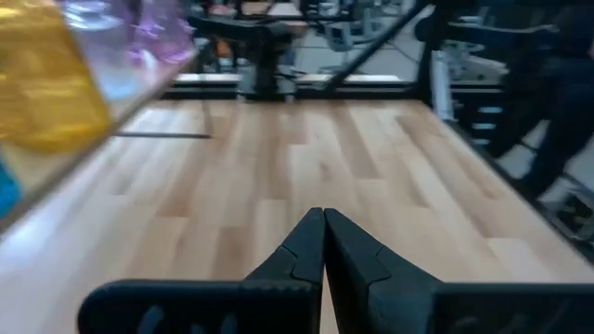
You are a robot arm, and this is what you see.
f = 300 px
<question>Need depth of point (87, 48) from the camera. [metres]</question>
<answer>Close to 0.27 m.</answer>
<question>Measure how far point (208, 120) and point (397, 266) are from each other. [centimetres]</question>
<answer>About 58 cm apart.</answer>
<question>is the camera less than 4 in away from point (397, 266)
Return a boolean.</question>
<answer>True</answer>
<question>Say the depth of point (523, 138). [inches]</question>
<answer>Depth: 30 in.</answer>
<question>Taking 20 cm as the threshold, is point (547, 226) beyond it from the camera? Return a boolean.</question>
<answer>True</answer>
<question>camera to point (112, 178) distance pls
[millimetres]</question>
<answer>Its depth is about 429 mm.</answer>
